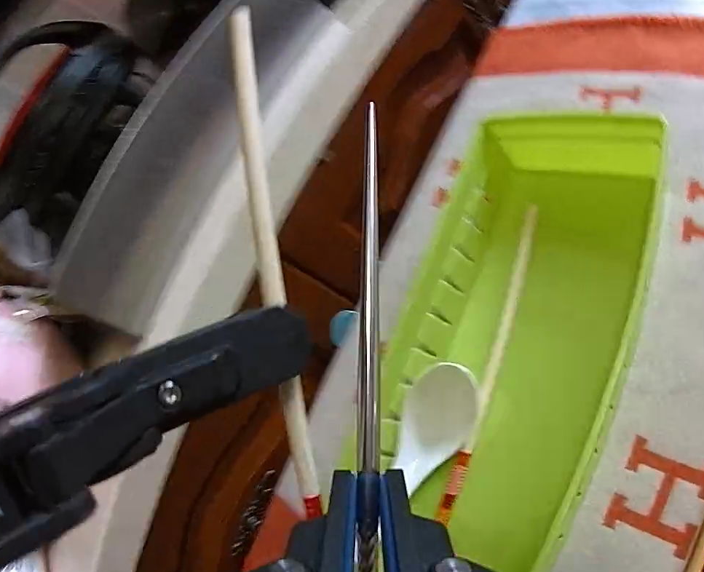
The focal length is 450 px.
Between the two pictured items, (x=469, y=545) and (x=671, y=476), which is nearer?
(x=671, y=476)

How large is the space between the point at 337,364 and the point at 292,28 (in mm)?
307

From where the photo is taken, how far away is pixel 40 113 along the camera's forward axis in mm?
355

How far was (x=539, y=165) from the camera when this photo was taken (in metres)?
0.263

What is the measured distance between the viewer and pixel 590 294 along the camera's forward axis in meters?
0.212

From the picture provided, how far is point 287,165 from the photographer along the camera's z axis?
32.7 cm

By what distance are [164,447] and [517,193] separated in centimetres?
30.7

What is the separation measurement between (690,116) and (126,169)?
1.281ft

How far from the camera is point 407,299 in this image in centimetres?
23.2

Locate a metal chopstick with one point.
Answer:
[368, 301]

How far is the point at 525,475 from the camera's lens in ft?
0.628

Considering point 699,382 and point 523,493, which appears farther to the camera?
point 523,493

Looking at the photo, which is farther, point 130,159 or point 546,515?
point 130,159

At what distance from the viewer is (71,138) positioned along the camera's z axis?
361 mm

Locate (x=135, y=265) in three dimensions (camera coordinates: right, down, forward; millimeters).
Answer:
(-168, -22, 320)

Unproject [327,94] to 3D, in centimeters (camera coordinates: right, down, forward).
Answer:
(-2.0, -15.6, 33.6)

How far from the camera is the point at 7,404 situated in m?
0.304

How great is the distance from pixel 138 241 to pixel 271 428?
0.669ft
